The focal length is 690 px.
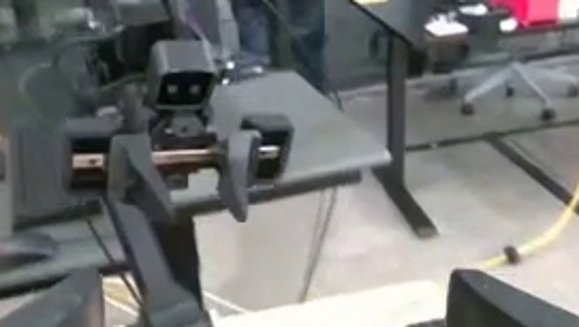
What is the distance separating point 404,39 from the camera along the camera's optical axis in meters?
2.46

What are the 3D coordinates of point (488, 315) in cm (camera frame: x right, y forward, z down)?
(2.6, 9.4, 2.0)

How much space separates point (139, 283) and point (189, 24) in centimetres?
34.0

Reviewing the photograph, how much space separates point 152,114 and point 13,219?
753 millimetres

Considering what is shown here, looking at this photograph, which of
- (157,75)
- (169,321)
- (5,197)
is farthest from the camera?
(5,197)

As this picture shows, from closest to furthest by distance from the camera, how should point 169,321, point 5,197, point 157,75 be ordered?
point 157,75, point 169,321, point 5,197

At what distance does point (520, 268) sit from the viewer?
2.55m

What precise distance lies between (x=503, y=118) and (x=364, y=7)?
1226 mm

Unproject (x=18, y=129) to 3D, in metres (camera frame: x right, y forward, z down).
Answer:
(-0.604, 1.491, -0.076)

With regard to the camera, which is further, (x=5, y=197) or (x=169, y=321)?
(x=5, y=197)

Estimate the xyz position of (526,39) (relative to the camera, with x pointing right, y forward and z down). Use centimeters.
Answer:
(81.9, 252.5, -43.1)

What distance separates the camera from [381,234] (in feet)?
9.15

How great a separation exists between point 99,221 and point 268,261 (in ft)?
4.85

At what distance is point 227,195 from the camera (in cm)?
53.5

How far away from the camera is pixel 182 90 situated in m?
0.54

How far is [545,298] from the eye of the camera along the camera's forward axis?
7.883 feet

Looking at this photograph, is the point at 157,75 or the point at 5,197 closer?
the point at 157,75

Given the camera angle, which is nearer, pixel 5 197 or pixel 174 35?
pixel 174 35

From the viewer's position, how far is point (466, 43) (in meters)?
2.41

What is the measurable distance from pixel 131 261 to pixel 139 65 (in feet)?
0.96

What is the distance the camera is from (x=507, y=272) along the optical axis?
8.291ft

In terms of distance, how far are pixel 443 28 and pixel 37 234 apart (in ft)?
5.62

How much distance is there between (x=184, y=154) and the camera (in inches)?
21.18
